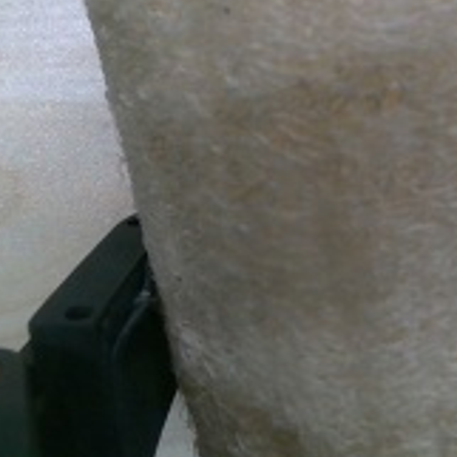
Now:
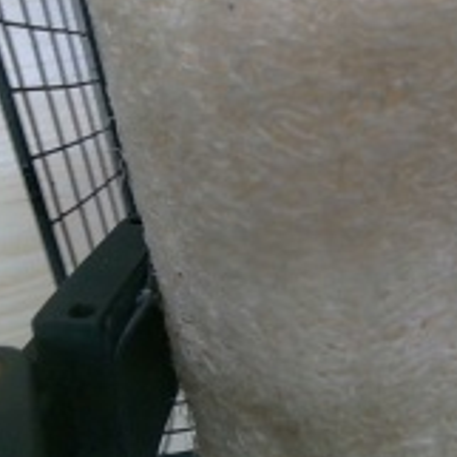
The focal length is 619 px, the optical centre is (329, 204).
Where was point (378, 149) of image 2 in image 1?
moved
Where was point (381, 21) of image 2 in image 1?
moved
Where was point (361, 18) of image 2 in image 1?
moved
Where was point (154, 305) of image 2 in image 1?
on the gripper
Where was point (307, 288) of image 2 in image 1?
moved
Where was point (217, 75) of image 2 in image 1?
moved
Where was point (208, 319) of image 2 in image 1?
moved
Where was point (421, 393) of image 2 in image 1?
moved
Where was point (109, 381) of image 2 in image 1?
on the gripper
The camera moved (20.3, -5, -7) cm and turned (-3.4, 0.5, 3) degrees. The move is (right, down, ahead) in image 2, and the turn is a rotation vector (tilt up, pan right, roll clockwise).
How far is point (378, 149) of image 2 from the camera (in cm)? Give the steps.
In image 1: it moved, so can't triangulate
Depth ≈ 5.4 cm
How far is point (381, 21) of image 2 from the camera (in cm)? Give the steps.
In image 1: it moved, so can't triangulate
Depth ≈ 5.0 cm
